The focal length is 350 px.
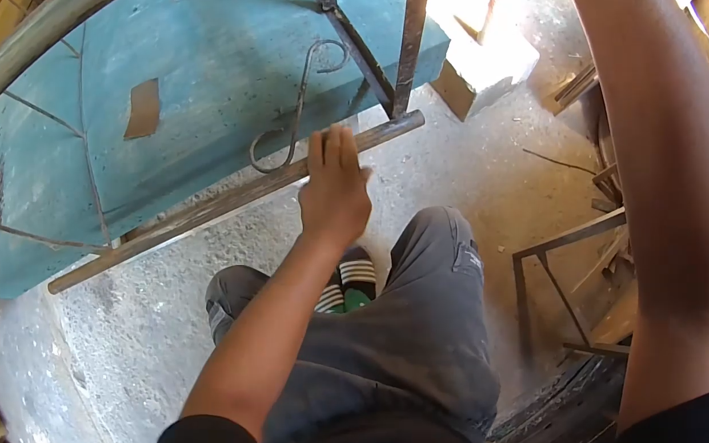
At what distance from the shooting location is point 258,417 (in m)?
0.32

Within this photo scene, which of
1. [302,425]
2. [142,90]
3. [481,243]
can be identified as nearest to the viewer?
[302,425]

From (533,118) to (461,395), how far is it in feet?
3.50

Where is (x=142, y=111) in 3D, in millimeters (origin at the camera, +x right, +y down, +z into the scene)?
(-368, -194, 512)

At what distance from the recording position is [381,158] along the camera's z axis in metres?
1.14

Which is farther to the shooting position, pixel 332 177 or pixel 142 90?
pixel 142 90

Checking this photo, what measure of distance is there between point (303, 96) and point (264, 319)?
34.7cm

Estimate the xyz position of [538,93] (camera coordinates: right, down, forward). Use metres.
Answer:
(0.719, -0.469, 1.144)

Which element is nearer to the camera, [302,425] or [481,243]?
[302,425]

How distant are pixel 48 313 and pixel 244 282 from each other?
1.45 m

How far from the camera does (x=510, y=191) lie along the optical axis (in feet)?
3.62

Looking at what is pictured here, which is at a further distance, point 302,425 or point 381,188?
point 381,188

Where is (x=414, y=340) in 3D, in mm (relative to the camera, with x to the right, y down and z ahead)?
(96, 183, 514)

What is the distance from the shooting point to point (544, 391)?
0.94 m

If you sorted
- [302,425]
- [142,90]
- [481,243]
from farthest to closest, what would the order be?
1. [481,243]
2. [142,90]
3. [302,425]

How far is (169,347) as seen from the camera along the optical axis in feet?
3.45

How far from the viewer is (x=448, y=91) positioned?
1129 mm

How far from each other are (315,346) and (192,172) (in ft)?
1.17

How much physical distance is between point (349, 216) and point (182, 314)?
918mm

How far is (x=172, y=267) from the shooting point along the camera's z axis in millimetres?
1108

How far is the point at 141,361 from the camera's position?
104.1cm

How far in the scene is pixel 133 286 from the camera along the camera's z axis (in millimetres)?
1106

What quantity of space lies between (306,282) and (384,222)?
737 mm
